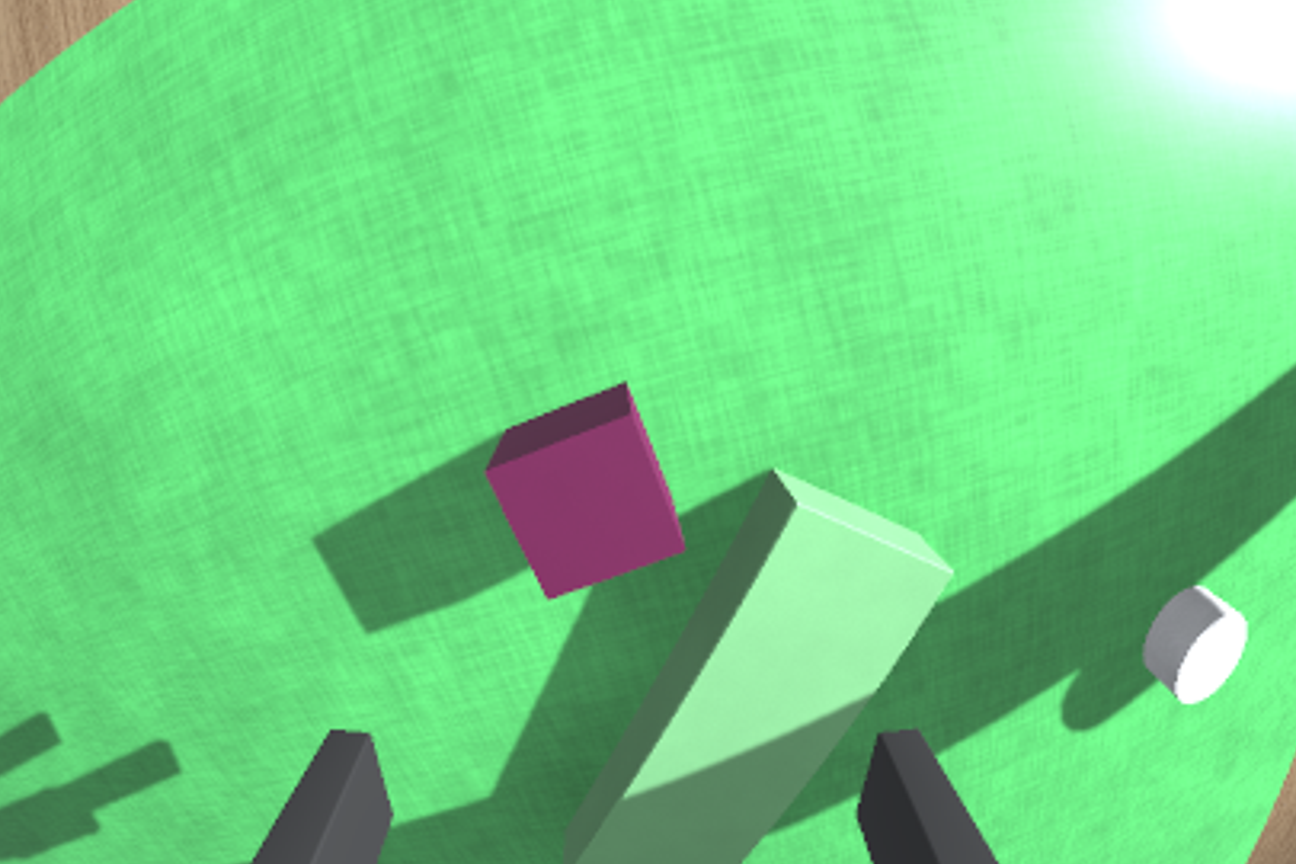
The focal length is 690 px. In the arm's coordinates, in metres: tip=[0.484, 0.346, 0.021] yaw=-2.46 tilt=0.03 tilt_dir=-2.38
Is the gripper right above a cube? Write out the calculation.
Cube: at (584, 494)
Where the gripper would land: (614, 532)
Gap right in the picture ≈ -0.006 m
Gap up in the picture ≈ 0.009 m
Picture right, in the arm's axes = (cos(yaw), sin(yaw)) = (cos(-2.46), sin(-2.46)) = (-0.777, -0.630)
Picture up, in the arm's axes = (-sin(yaw), cos(yaw)) = (0.630, -0.777)
Move = gap right · picture right + gap up · picture up = -0.006 · (-0.777, -0.630) + 0.009 · (0.630, -0.777) = (0.010, -0.003) m
Goal = tip + move = (0.484, 0.346) + (0.010, -0.003) = (0.494, 0.343) m
Distance to move = √(0.010² + (-0.003)²) = 0.010 m
Lined up (within 0.02 m)? 0.010 < 0.02, so yes
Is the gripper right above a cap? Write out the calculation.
Cap: at (1195, 644)
Where the gripper would land: (614, 532)
Gap right in the picture ≈ 0.210 m
Gap up in the picture ≈ -0.057 m
Picture right, in the arm's axes = (cos(yaw), sin(yaw)) = (cos(-2.46), sin(-2.46)) = (-0.777, -0.630)
Picture up, in the arm's axes = (-sin(yaw), cos(yaw)) = (0.630, -0.777)
Move = gap right · picture right + gap up · picture up = 0.210 · (-0.777, -0.630) + (-0.057) · (0.630, -0.777) = (-0.199, -0.088) m
Goal = tip + move = (0.484, 0.346) + (-0.199, -0.088) = (0.285, 0.258) m
Distance to move = √((-0.199)² + (-0.088)²) = 0.218 m
Lined up (within 0.02 m)? 0.218 ≥ 0.02, so no
